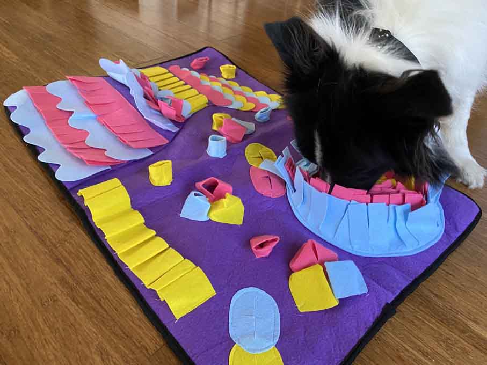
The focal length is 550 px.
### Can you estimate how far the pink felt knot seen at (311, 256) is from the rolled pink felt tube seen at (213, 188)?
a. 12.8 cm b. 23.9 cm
b

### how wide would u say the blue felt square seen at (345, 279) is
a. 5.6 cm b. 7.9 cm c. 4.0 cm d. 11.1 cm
a

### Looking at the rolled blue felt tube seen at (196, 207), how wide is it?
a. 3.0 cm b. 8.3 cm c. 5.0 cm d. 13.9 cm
c

